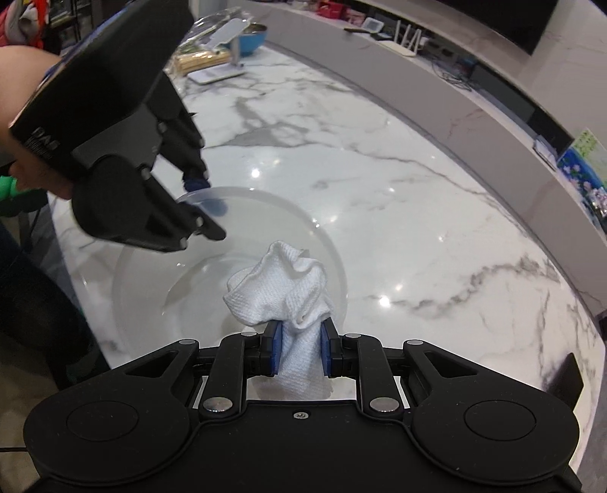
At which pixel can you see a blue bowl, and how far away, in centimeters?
(249,38), 52.7 centimeters

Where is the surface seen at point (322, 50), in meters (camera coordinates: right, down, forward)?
(0.123, -1.380, 1.502)

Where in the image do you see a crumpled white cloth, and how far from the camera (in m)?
[280, 280], 0.128 m

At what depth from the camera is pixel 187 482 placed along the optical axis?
0.113 feet

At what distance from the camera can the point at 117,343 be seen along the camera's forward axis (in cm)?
22.3

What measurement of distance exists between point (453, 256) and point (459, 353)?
136 millimetres

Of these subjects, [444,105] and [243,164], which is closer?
[243,164]

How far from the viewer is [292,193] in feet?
1.17

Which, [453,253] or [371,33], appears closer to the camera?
[453,253]

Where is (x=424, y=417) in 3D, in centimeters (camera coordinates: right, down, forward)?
(2.6, 3.4, 5.0)

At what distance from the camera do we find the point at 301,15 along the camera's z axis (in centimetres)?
140.8

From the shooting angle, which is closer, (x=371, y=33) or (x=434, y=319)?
(x=434, y=319)

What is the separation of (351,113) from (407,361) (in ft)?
1.71

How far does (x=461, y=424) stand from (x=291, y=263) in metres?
0.10

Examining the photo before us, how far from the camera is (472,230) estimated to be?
1.279 ft

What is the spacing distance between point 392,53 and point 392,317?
1576 millimetres

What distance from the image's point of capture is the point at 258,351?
0.10 m

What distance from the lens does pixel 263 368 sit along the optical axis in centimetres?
9.3

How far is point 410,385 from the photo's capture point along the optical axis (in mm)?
77
